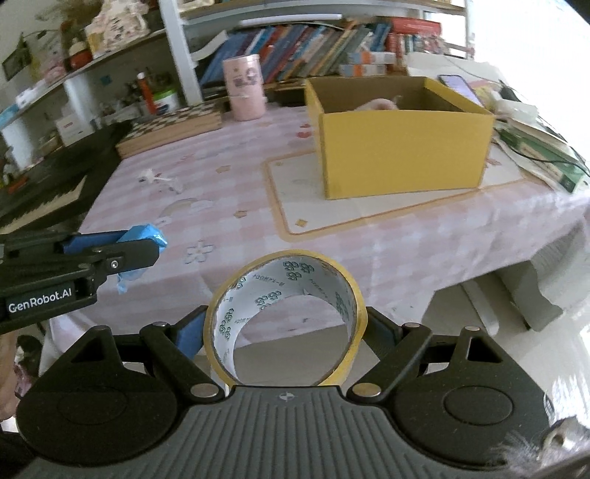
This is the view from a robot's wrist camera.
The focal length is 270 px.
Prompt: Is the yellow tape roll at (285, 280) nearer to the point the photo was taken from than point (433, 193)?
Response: Yes.

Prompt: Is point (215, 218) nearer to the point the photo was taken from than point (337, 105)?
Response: Yes.

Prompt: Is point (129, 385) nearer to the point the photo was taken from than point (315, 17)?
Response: Yes.

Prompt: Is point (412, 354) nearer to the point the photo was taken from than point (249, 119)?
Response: Yes.

